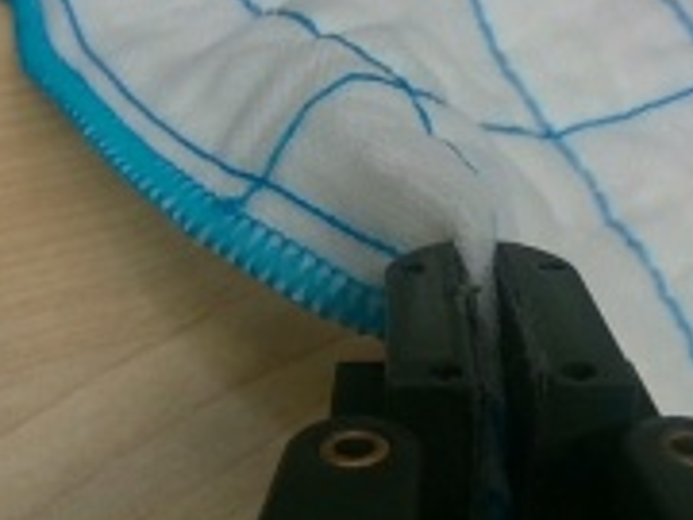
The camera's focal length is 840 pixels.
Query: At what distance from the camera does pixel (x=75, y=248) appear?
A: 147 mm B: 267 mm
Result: A
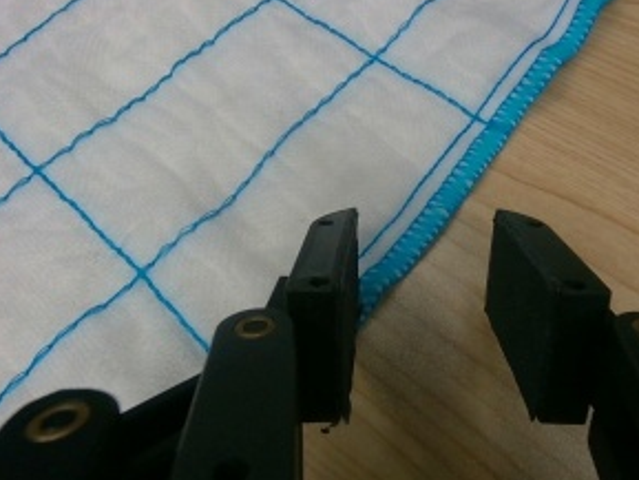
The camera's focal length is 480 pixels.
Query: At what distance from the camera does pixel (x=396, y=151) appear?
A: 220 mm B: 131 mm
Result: B
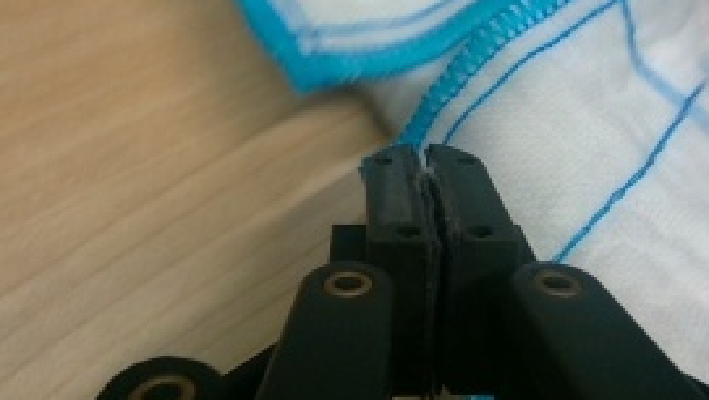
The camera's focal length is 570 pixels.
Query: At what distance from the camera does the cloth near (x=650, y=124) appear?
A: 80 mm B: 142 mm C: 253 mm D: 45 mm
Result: B
